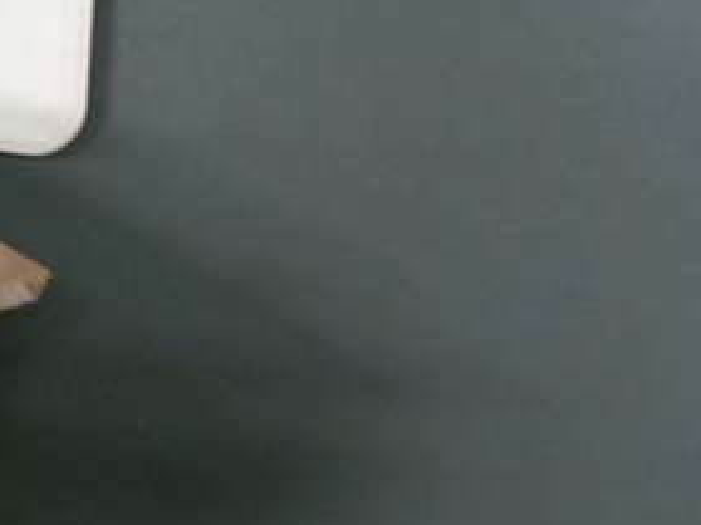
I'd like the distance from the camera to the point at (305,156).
~606 mm
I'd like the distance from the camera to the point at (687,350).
~593 mm
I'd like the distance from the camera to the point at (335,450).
~633 mm
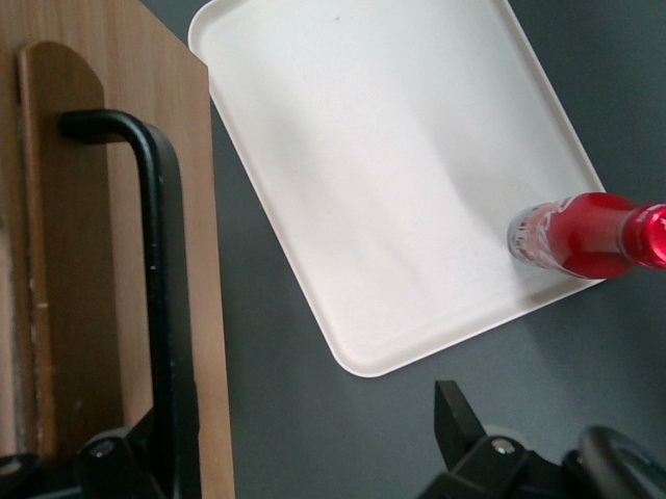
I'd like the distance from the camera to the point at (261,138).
~384 mm
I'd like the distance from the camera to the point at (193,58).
~206 mm
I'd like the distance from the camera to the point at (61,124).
~119 mm
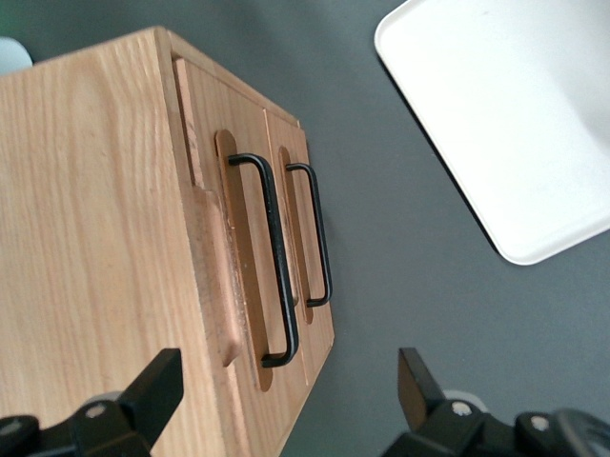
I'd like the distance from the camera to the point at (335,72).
~522 mm
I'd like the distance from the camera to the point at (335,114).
~529 mm
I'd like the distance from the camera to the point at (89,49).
~240 mm
